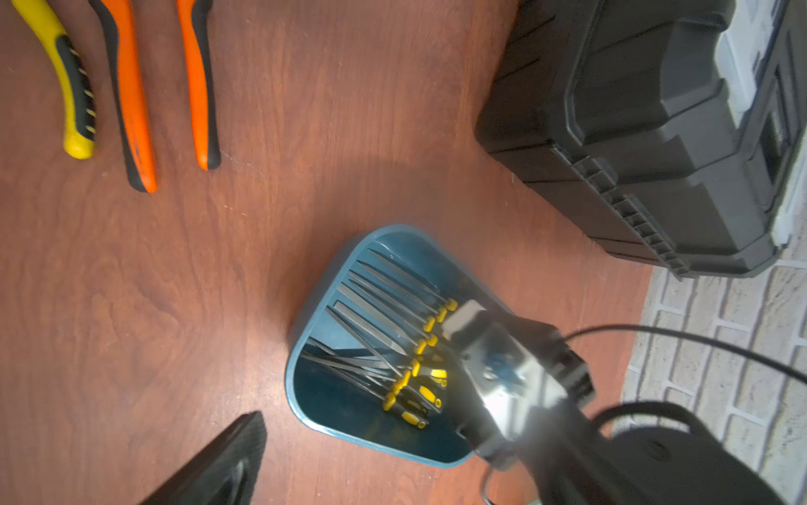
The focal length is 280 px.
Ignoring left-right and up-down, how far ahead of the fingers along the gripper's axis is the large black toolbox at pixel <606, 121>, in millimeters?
Approximately 171 millimeters.
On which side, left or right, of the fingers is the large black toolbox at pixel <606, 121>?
I'd say right.
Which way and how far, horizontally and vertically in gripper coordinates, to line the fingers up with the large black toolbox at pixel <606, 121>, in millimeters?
Shift 158 millimeters right and 77 millimeters up.
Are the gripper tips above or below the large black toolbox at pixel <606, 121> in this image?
In the image, the gripper tips are below the large black toolbox at pixel <606, 121>.
